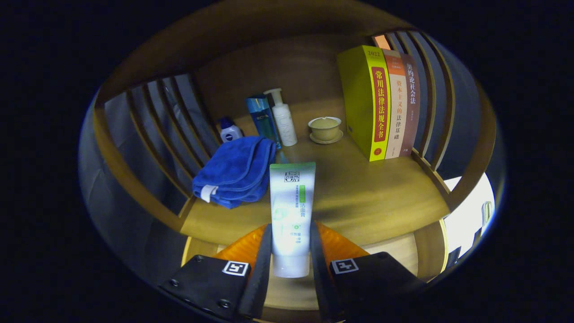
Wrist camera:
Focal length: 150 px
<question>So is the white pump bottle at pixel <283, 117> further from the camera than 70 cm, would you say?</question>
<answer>No.</answer>
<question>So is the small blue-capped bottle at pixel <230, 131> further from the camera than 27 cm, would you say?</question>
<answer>Yes.</answer>
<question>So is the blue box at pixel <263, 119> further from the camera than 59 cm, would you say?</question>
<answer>No.</answer>
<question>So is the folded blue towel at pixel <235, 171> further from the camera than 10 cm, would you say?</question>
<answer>Yes.</answer>
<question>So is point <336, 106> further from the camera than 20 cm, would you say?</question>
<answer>Yes.</answer>
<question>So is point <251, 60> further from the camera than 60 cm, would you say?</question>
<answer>No.</answer>
